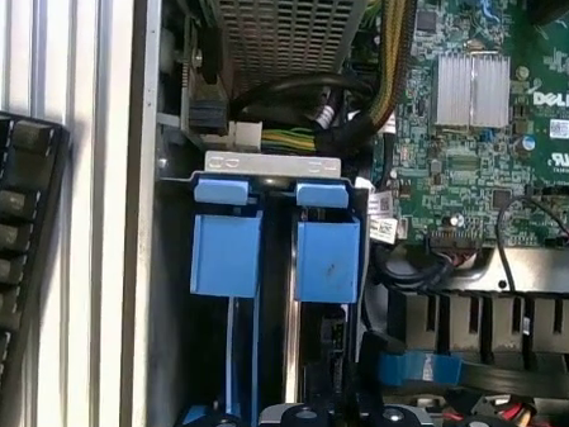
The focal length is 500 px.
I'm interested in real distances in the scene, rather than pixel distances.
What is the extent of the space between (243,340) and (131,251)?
2.77 inches

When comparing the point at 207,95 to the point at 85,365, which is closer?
the point at 207,95

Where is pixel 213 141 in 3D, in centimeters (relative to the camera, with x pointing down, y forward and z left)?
(-3.0, 20.8, 2.9)

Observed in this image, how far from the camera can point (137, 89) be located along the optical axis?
0.498ft

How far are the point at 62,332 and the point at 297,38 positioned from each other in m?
0.24

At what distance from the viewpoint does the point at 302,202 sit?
161 millimetres

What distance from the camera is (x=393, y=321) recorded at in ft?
0.80

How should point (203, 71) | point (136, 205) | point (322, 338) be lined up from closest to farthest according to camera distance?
point (136, 205)
point (322, 338)
point (203, 71)

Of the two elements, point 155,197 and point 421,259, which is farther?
point 421,259

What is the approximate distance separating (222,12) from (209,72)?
0.03 meters

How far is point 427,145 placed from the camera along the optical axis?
0.30 m

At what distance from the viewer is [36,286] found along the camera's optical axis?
313 mm

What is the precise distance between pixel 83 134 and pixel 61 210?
5.1 centimetres

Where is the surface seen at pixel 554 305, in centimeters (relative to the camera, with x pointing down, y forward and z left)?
(4.4, 22.9, -12.8)

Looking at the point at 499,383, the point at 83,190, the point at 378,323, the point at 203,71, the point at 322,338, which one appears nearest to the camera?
the point at 322,338

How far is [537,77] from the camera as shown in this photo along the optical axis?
0.31m

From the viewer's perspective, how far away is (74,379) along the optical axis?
326 millimetres

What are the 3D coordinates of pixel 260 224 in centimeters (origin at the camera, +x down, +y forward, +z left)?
(0.4, 16.7, 0.8)

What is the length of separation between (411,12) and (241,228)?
134mm

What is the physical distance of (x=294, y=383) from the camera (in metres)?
0.17

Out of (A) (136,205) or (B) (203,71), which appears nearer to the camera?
(A) (136,205)

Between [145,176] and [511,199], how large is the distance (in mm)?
229

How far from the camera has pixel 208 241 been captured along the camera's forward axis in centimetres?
16.4
